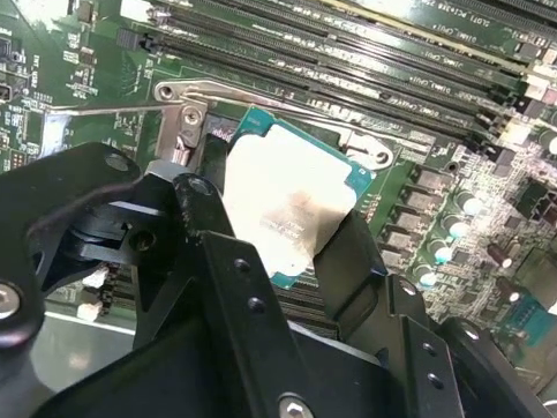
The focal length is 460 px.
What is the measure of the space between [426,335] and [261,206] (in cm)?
6.4

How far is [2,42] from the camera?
168 mm

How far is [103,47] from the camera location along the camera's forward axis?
17.3cm

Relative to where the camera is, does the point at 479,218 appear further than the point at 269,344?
Yes

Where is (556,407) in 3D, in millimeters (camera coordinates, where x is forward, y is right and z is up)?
(218, 130, -92)

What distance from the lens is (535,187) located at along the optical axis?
21.0 centimetres

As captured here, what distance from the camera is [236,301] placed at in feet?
0.25

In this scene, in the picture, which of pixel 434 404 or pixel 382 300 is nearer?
pixel 434 404

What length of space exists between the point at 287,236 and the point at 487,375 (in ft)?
0.23

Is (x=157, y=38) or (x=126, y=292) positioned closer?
(x=157, y=38)

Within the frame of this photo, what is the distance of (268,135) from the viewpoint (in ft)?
0.44

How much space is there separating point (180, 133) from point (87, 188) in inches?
3.91

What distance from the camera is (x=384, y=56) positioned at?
180mm

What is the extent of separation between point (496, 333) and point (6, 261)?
253mm

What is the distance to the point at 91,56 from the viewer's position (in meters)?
0.17

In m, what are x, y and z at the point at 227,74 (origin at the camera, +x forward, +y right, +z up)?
(0.179, -0.020, 0.053)

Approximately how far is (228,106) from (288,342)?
12.8 centimetres

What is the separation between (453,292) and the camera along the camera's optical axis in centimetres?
23.9

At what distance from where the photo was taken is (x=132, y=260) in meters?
0.10

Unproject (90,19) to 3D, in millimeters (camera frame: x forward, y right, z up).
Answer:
(167, -71, 71)

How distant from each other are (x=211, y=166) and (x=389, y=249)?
0.386 ft

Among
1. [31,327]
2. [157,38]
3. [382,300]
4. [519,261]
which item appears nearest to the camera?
[31,327]

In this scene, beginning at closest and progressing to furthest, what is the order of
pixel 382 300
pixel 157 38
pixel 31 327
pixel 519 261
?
pixel 31 327 → pixel 382 300 → pixel 157 38 → pixel 519 261
